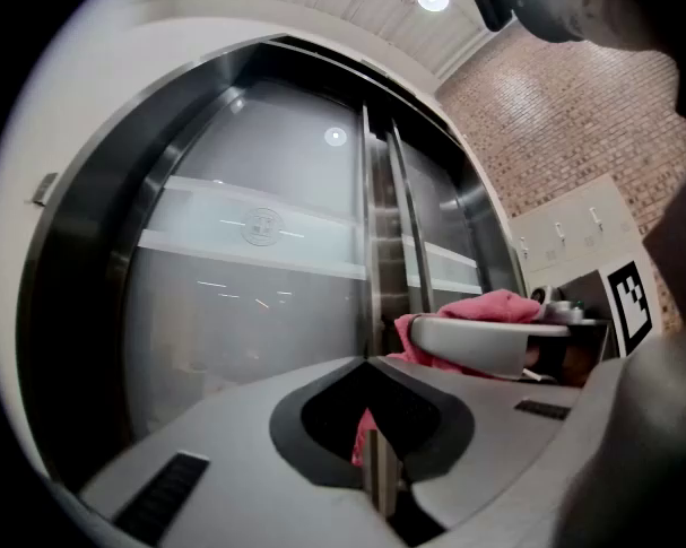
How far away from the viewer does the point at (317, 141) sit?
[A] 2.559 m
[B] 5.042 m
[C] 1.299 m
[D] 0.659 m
[D] 0.659 m
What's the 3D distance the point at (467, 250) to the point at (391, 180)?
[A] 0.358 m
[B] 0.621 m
[B] 0.621 m
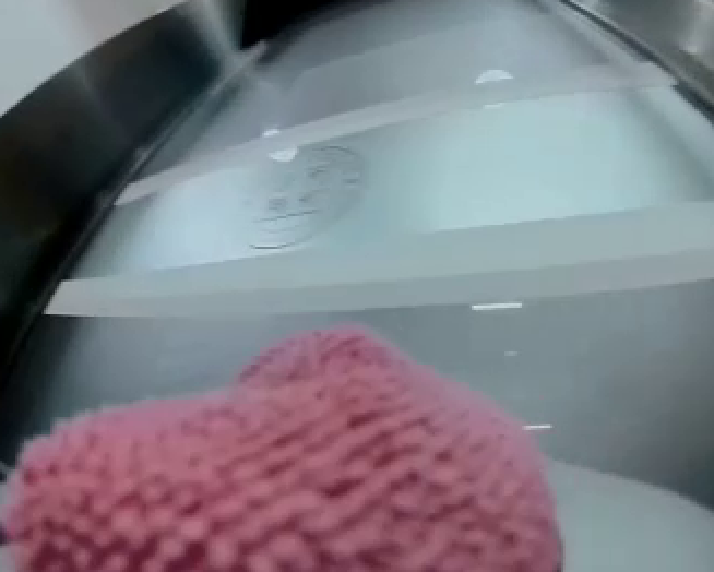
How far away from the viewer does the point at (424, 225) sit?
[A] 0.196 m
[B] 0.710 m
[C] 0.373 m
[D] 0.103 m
[A] 0.196 m
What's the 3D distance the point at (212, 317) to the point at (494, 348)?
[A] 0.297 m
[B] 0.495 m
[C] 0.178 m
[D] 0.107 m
[C] 0.178 m
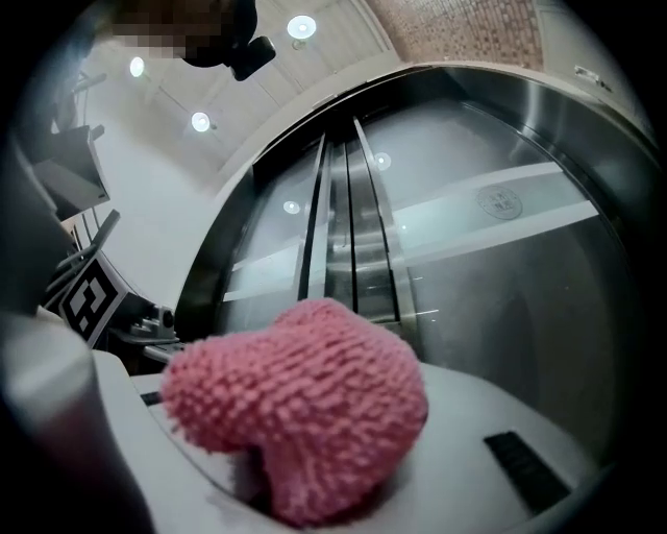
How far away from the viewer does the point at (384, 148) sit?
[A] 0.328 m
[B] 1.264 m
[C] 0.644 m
[C] 0.644 m
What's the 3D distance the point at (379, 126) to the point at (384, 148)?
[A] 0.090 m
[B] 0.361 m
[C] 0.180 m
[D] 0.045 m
[B] 0.361 m
